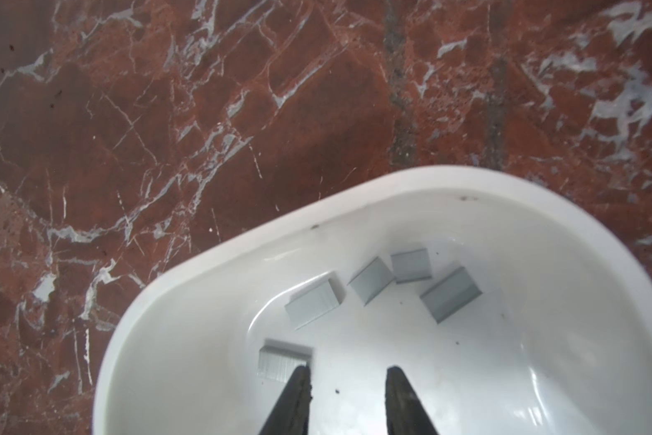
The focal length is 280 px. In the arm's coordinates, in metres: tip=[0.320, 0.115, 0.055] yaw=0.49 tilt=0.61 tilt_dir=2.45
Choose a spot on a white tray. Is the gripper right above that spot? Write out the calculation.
White tray: at (258, 234)
Where the gripper would land: (363, 339)
Gap right in the image ≈ -0.019 m
Gap up in the image ≈ 0.044 m
Image right, in the arm's axes = (cos(yaw), sin(yaw)) = (cos(0.49), sin(0.49)) = (0.882, 0.471)
Image up, in the arm's axes = (-sin(yaw), cos(yaw)) = (-0.471, 0.882)
Move = gap right · image right + gap up · image up = -0.019 · (0.882, 0.471) + 0.044 · (-0.471, 0.882) = (-0.037, 0.030) m
New position = tip + move = (0.320, 0.115) + (-0.037, 0.030) = (0.283, 0.145) m
Length of the move = √((-0.037)² + 0.030²) = 0.048 m
Lined up (within 0.02 m)? 0.048 ≥ 0.02, so no
